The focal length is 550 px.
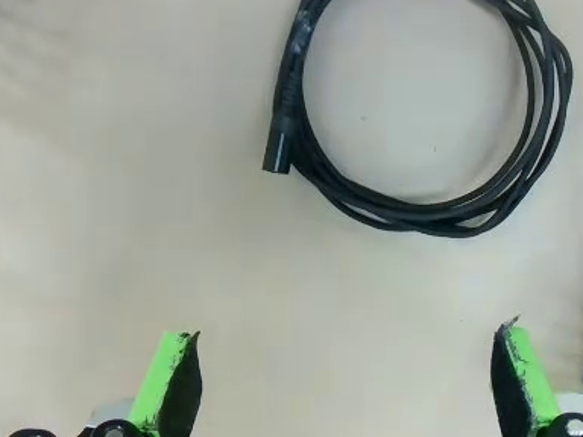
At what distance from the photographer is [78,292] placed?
1.144 ft

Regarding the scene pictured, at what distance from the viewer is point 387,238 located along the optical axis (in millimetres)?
322

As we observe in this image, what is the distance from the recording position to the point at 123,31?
1.038 ft

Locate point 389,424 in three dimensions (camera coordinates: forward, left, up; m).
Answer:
(0.343, -0.063, -0.137)

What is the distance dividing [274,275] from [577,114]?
21.0 centimetres

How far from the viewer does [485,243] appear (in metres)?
0.317

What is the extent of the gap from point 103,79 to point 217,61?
7.5cm

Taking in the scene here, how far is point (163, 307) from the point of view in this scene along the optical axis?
344 mm

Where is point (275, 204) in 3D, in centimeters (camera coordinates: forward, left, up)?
(32.5, 1.0, 0.8)

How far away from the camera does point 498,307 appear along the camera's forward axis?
32.2 centimetres

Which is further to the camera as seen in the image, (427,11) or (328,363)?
(328,363)

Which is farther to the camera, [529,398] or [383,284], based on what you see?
[383,284]

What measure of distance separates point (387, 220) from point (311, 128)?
6.9 centimetres

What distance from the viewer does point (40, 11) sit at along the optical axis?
319mm

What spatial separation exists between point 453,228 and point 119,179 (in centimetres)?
20.5

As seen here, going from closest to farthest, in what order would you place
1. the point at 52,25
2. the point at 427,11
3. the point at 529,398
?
the point at 529,398
the point at 427,11
the point at 52,25

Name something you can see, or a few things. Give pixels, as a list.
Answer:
- coiled cable (418, 88)

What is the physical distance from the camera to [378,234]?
12.68 inches
